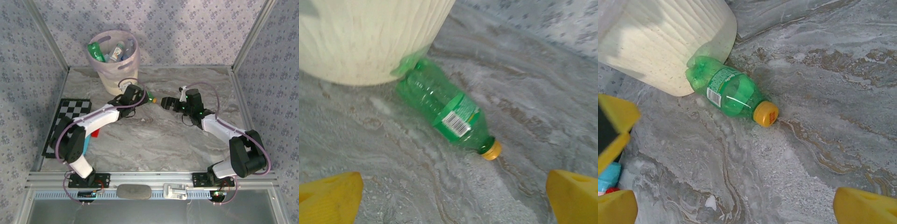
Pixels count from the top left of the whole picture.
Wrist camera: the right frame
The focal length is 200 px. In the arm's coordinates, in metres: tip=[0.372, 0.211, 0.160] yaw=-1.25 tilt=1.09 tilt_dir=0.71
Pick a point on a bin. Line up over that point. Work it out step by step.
Bin: at (666, 46)
Going straight down, the gripper lands at: (821, 216)
Error right in the picture: about -0.139 m
Error up in the picture: about 0.231 m
Picture right, in the arm's axes = (cos(yaw), sin(yaw)) = (cos(-1.25), sin(-1.25)) = (0.315, -0.949)
Picture up, in the arm's axes = (-sin(yaw), cos(yaw)) = (0.949, 0.315)
Move = error right * picture right + error up * picture up = -0.139 * (0.315, -0.949) + 0.231 * (0.949, 0.315) = (0.175, 0.205) m
New position = tip + move = (0.372, 0.211) + (0.175, 0.205) = (0.547, 0.416) m
Distance to move = sqrt(0.175^2 + 0.205^2) = 0.270 m
Lined up before the move (within 0.02 m)? 0.270 >= 0.02, so no
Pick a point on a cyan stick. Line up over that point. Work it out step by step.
Cyan stick: at (605, 180)
Going straight down, the gripper lands at: (821, 216)
Error right in the picture: about -0.410 m
Error up in the picture: about 0.091 m
Picture right, in the arm's axes = (cos(yaw), sin(yaw)) = (cos(-1.25), sin(-1.25)) = (0.315, -0.949)
Picture up, in the arm's axes = (-sin(yaw), cos(yaw)) = (0.949, 0.315)
Move = error right * picture right + error up * picture up = -0.410 * (0.315, -0.949) + 0.091 * (0.949, 0.315) = (-0.043, 0.418) m
New position = tip + move = (0.372, 0.211) + (-0.043, 0.418) = (0.329, 0.629) m
Distance to move = sqrt((-0.043)^2 + 0.418^2) = 0.420 m
Lined up before the move (within 0.02 m)? 0.420 >= 0.02, so no
